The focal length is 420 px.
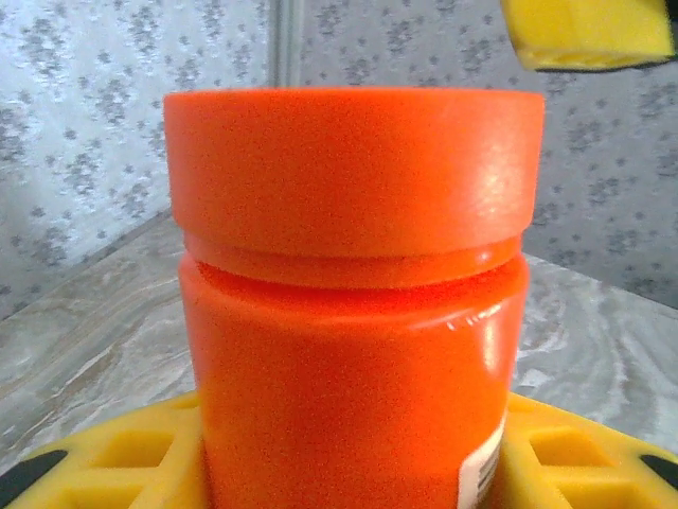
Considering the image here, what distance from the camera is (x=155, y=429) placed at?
65 mm

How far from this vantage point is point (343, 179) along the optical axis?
3.8cm

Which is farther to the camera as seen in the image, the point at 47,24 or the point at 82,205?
the point at 82,205

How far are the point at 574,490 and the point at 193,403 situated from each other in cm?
6.2

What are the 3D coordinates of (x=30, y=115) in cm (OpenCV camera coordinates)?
(-29.5, -13.2, 38.7)

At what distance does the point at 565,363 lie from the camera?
0.464m

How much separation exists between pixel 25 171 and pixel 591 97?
25.97 inches

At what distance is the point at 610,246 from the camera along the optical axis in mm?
625

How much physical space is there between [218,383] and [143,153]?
1.794ft

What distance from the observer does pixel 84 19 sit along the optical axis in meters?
0.400

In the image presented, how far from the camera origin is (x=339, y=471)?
4.9cm

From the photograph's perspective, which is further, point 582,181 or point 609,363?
point 582,181

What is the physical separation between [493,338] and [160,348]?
424mm

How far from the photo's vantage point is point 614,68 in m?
0.135

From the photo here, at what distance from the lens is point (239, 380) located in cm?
4.9

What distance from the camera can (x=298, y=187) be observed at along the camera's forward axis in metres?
0.039

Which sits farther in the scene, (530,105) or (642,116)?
(642,116)

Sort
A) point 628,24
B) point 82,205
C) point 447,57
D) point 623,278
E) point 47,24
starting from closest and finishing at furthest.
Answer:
point 628,24 < point 47,24 < point 82,205 < point 447,57 < point 623,278

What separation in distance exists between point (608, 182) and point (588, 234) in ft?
0.283

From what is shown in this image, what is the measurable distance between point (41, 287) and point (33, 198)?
0.106 meters

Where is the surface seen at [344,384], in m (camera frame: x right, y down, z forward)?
(0.000, 0.014, 0.045)

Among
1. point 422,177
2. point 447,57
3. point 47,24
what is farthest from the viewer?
point 447,57

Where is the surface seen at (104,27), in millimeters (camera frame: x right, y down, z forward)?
(-245, -232, 419)
